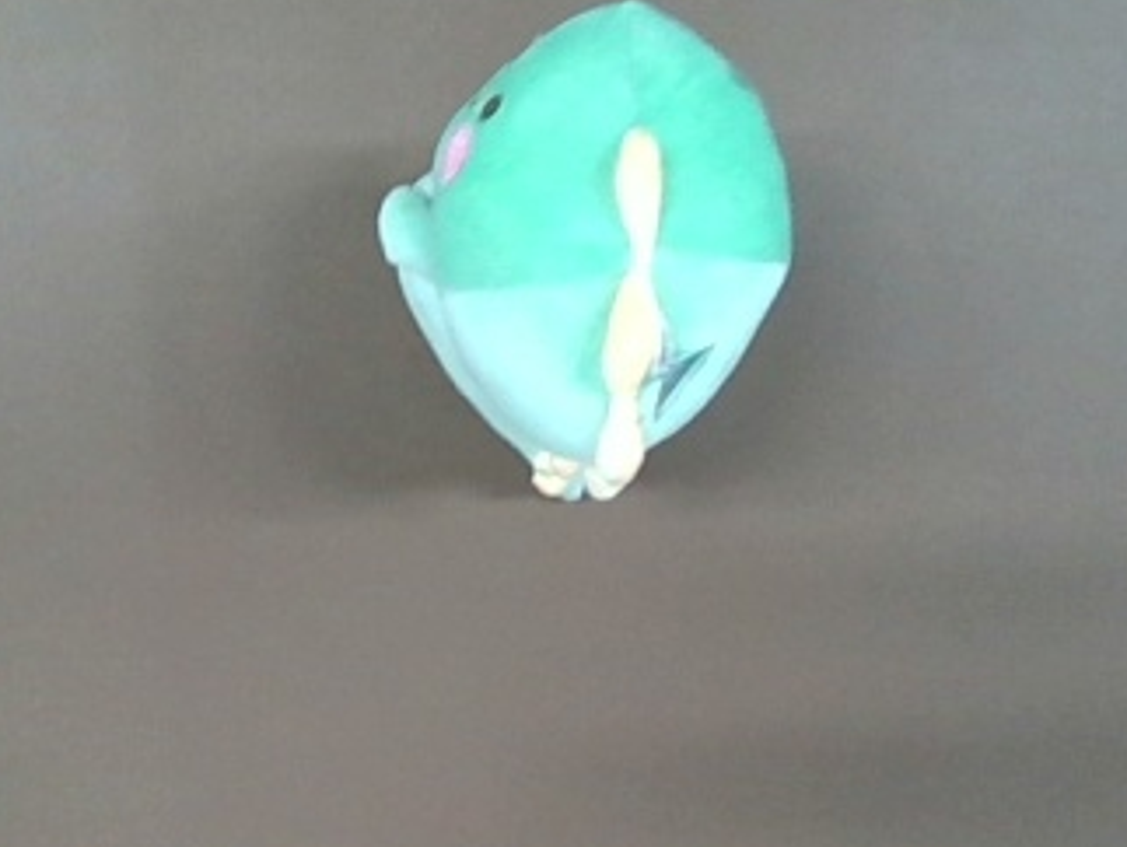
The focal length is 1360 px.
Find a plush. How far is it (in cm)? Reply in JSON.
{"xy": [589, 246], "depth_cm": 35.7}
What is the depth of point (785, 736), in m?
0.57
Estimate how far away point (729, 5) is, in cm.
51.2
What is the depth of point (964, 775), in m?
0.58
